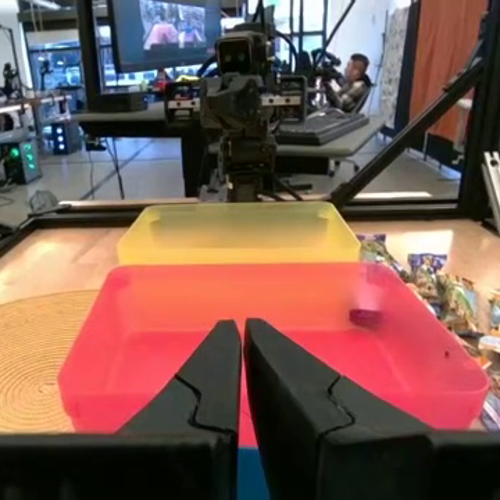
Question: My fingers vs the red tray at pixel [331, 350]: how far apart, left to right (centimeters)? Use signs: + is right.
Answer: 11.0

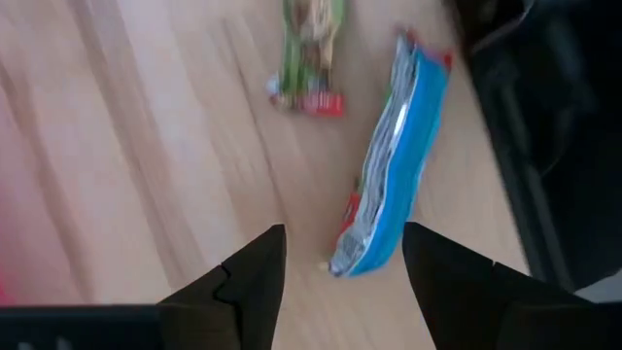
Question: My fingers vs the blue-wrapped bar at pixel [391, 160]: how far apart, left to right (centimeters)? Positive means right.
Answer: 2.2

